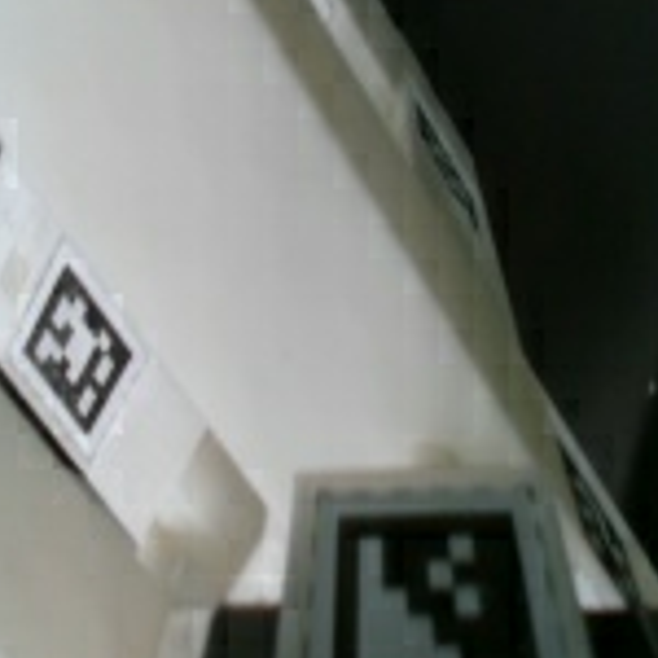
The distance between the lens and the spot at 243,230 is 9.2 cm.
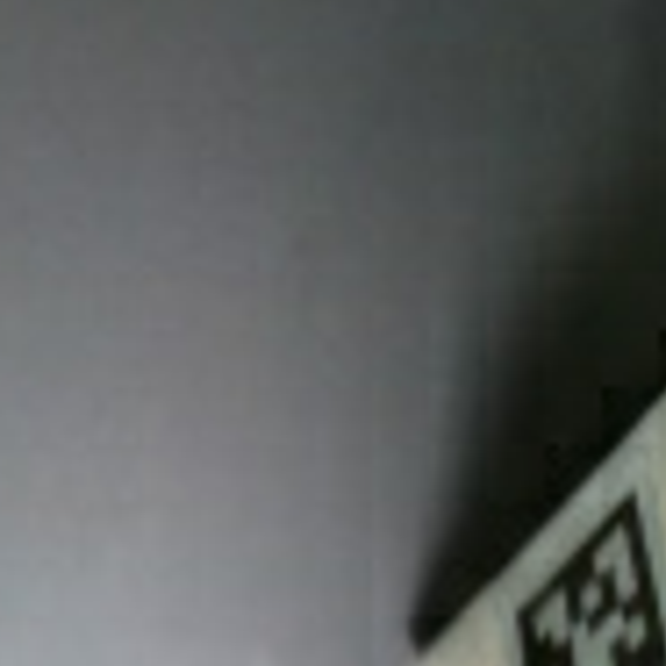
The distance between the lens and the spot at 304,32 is 14.2 cm.
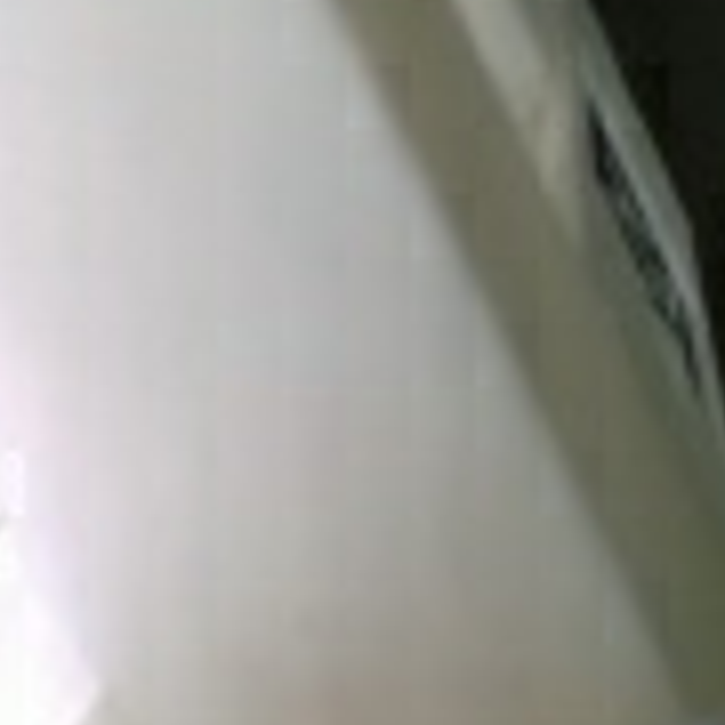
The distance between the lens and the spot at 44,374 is 8.3 cm.
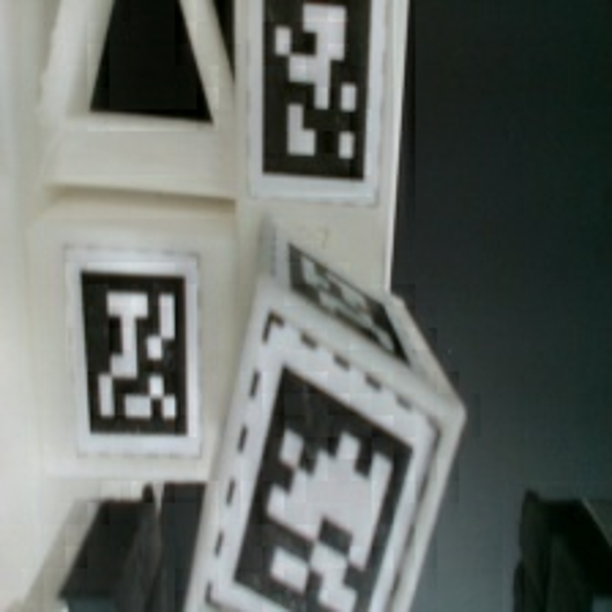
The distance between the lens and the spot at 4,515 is 9.4 cm.
